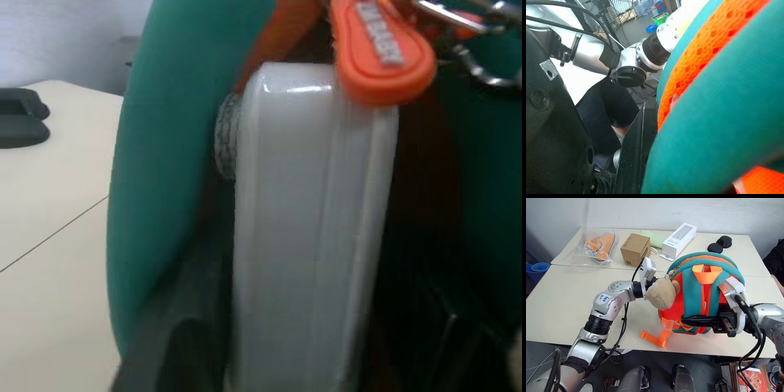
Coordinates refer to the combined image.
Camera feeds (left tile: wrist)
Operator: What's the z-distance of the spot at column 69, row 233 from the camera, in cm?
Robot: 30.1 cm
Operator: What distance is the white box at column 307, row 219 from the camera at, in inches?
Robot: 2.3 in
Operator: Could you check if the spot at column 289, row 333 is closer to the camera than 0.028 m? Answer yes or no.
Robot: No
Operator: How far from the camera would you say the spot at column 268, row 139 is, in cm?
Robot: 5.8 cm
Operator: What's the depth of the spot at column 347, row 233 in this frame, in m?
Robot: 0.058 m
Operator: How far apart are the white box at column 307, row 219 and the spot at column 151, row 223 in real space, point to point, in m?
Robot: 0.030 m
